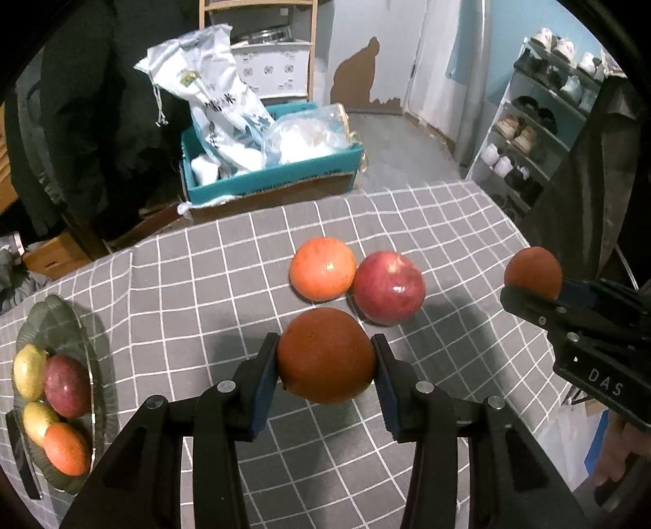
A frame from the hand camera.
Depth to the checked tablecloth at (204, 285), please. Tell me briefly. -> 0.253 m from the camera.
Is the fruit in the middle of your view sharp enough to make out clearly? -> Yes, the fruit in the middle is clear enough to make out easily.
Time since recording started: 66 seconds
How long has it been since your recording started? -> It has been 66 seconds since the recording started.
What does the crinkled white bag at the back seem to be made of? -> It seems to be made of plastic.
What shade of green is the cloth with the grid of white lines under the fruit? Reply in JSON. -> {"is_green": false, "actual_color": "grey"}
